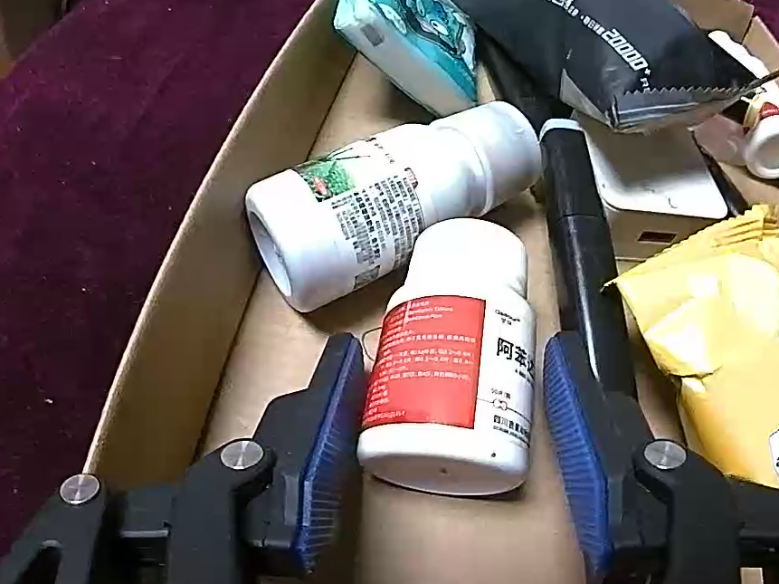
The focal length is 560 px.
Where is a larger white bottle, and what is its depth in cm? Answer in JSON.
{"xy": [390, 194], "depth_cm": 13.1}
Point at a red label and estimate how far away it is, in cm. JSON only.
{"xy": [451, 367], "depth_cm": 10.1}
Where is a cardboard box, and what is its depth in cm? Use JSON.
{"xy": [191, 249], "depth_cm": 11.0}
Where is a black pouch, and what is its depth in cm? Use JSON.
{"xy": [590, 31], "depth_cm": 15.6}
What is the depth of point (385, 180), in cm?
13.2
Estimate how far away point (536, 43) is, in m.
0.177
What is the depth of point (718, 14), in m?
0.260
